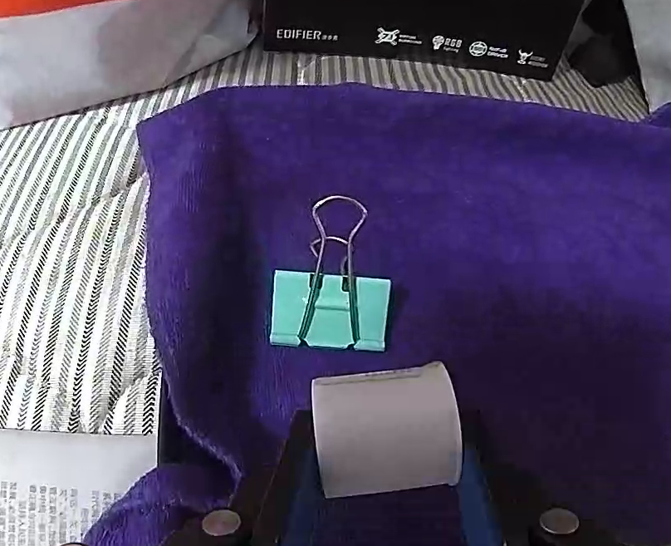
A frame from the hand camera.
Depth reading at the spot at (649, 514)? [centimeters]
14.9 centimetres, roughly.
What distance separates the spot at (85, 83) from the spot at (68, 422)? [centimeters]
Looks like 18.1 centimetres.
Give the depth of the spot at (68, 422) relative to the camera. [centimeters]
The spot at (68, 422) sits about 16.5 centimetres away.
